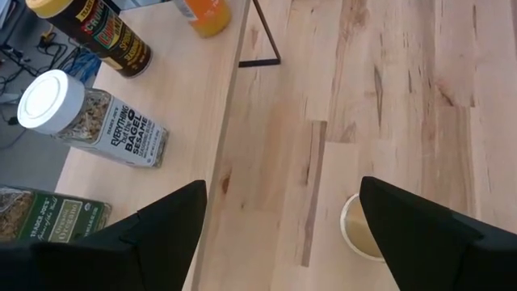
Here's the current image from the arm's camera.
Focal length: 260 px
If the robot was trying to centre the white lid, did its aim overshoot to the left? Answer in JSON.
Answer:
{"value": "no"}
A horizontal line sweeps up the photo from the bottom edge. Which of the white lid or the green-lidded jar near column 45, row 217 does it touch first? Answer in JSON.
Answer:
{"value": "the green-lidded jar"}
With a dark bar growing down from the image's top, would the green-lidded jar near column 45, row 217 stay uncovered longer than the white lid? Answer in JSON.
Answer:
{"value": "yes"}
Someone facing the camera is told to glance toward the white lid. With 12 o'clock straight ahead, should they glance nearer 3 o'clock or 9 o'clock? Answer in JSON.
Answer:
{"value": "3 o'clock"}
